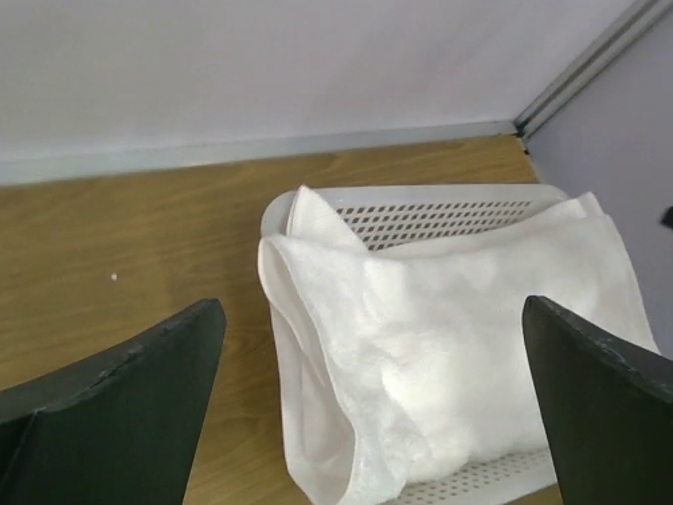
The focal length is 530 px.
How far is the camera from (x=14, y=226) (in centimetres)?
43.8

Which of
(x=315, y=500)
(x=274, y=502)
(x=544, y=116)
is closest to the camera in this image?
(x=315, y=500)

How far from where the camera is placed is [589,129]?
2.209 feet

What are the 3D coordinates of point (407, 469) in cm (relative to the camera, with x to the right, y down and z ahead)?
(5.0, 15.2, 36.6)

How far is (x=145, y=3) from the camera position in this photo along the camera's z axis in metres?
0.362

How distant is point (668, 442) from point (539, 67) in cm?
65.1

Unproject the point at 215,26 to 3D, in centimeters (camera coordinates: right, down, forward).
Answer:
(-9.2, -17.2, 40.1)

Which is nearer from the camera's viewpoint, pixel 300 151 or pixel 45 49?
pixel 45 49

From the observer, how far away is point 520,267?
0.503m

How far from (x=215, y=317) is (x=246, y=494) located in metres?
0.321

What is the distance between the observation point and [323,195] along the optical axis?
1.400 ft

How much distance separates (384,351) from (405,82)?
30.1 centimetres

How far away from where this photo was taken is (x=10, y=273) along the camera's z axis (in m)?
0.422

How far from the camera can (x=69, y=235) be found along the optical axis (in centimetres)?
45.0

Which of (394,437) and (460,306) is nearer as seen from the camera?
(394,437)

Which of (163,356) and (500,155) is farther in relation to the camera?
(500,155)

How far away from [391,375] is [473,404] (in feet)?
0.267

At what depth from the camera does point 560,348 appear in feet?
0.383

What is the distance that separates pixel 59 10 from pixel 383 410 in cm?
34.6

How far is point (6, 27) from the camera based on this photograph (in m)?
0.345

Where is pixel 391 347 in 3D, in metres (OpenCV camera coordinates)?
(0.044, 0.076, 0.422)

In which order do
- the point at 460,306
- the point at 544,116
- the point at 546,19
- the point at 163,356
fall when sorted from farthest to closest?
the point at 544,116 → the point at 546,19 → the point at 460,306 → the point at 163,356

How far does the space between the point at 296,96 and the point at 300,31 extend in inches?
3.37
